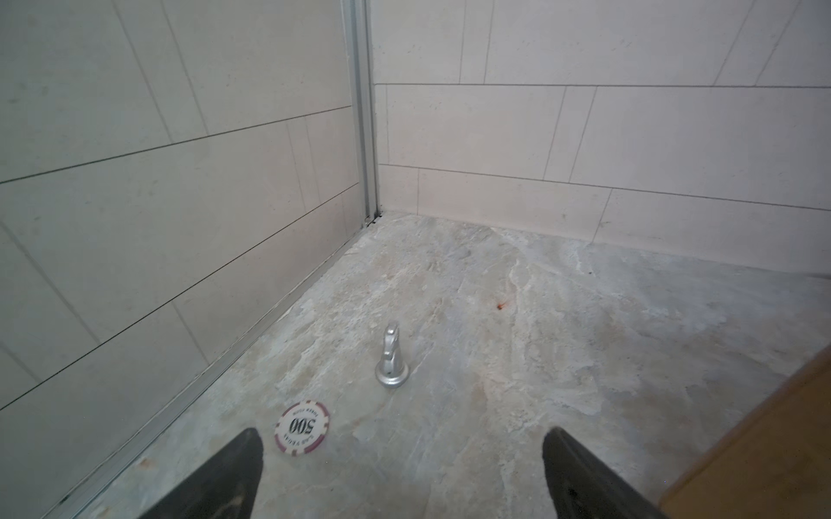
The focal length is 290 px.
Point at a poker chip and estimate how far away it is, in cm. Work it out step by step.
Location: (301, 426)
Edges: (285, 411), (319, 445)
Span in pixels = √((319 − 285)² + (445 − 411)²) = 48 px
Physical span ≈ 3.9 cm
Depth = focal length × physical span / span in pixels = 290 × 3.9 / 48 = 23.6 cm
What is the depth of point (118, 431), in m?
0.258
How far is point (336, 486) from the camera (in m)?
0.194
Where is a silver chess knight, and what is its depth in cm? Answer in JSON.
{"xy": [392, 359], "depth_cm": 23.6}
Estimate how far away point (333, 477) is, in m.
0.198
